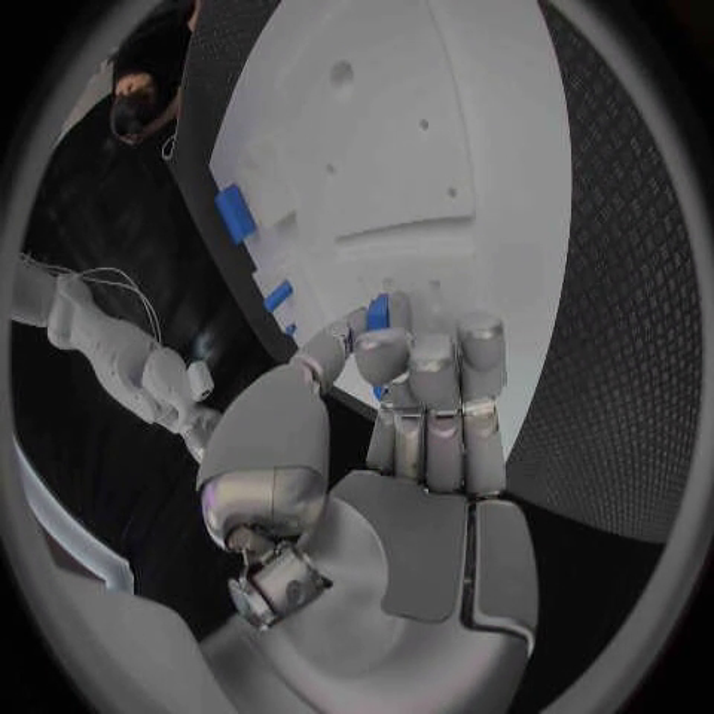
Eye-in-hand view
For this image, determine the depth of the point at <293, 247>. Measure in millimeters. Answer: 207 millimeters
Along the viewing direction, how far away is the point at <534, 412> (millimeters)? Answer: 132 millimeters
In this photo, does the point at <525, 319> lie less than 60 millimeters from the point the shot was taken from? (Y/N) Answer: N
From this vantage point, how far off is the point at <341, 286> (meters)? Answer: 0.193 meters
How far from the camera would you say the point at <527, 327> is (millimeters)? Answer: 102 millimeters
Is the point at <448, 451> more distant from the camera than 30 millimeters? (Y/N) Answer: Y
